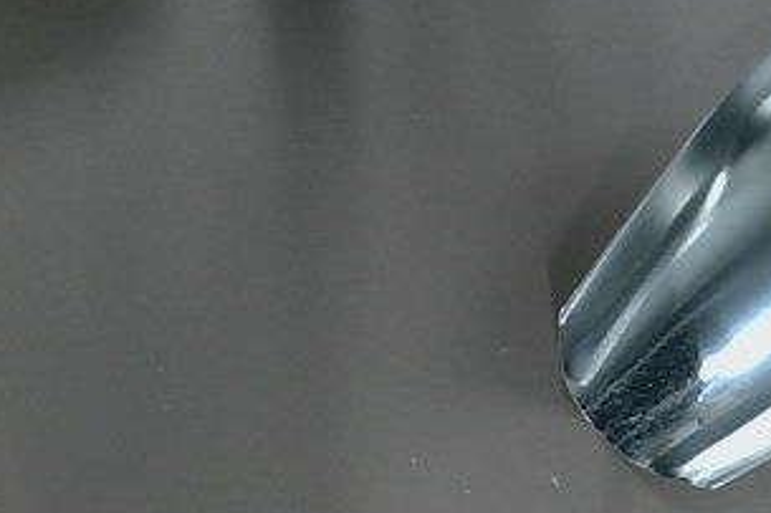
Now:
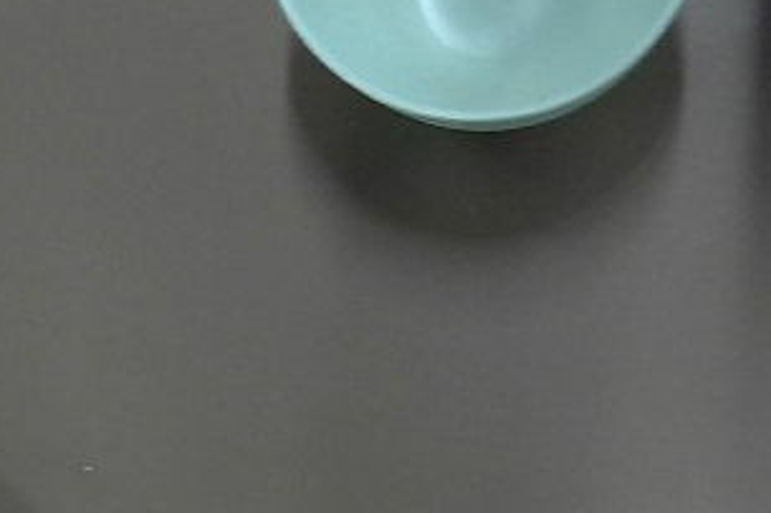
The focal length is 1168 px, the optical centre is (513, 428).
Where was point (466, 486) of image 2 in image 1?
[6, 346]
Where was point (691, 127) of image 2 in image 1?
out of view
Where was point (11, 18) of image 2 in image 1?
out of view
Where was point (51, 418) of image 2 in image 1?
out of view
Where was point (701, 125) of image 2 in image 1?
out of view
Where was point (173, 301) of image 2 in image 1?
out of view
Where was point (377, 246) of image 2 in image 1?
out of view
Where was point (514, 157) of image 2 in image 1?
out of view
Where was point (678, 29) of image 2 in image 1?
out of view
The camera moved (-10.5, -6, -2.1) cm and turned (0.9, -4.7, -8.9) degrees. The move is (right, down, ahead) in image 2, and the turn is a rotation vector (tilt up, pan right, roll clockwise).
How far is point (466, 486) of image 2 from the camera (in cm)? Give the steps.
Same point in image 1: (6, 346)
Lens distortion: small
Without the rotation = (6, 346) rotated by (-0.9, 4.7, 8.9) degrees = (133, 299)
Disparity in x = 133 - 466 = -333 px
Pixels from centre = 133 - 513 = -380 px
Depth = (focal length · move right - pixels from centre · move ahead) / disparity = (1168 · (-10.5) - (-380) · (-2.1)) / (-333) = (-12264 - 798) / (-333) = -13062 / (-333) = 39.2 cm
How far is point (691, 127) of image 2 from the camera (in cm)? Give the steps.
Same point in image 1: out of view, so can't triangulate
Estimated depth ≈ 39.3 cm
